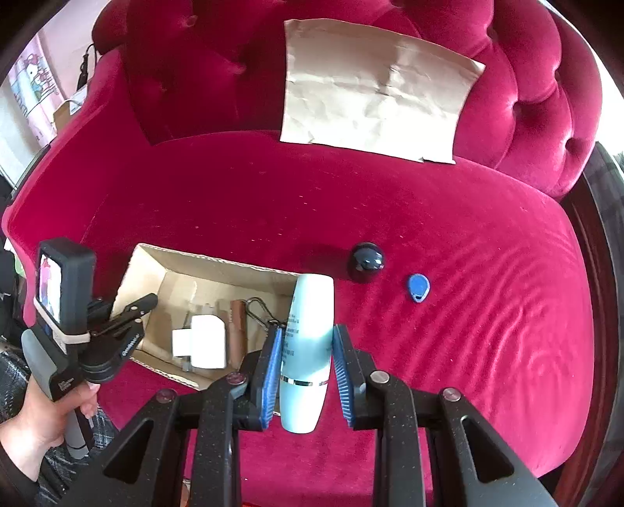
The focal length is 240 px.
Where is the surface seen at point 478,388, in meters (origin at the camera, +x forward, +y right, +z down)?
(0.206, 0.204, 0.141)

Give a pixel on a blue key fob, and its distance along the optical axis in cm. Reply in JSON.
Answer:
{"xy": [419, 287], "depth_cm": 25.4}

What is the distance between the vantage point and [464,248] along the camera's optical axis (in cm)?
27.3

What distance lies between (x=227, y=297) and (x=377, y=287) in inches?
6.68

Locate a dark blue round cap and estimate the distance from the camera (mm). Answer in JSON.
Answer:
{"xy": [366, 261], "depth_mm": 237}

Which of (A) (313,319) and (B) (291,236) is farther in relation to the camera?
(B) (291,236)

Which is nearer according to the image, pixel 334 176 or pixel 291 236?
pixel 291 236

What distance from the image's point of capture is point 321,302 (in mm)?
119

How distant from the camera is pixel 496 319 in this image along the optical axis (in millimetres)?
235

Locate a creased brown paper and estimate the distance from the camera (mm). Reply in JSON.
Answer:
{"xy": [374, 97], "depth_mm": 310}

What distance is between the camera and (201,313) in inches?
9.98

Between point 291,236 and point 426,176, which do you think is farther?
point 426,176

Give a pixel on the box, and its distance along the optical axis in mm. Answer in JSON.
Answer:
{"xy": [156, 265], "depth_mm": 253}

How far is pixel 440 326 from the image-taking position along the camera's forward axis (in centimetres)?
24.0

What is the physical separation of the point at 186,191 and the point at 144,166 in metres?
0.18

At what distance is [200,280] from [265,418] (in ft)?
0.78

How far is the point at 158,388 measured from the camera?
8.66 inches

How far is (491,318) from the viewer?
9.29 inches

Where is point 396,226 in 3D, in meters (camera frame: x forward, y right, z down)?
(0.291, 0.114, -0.057)

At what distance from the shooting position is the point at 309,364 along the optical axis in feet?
0.36

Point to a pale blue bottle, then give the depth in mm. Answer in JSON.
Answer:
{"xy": [307, 350], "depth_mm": 111}

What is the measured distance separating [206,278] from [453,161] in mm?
437
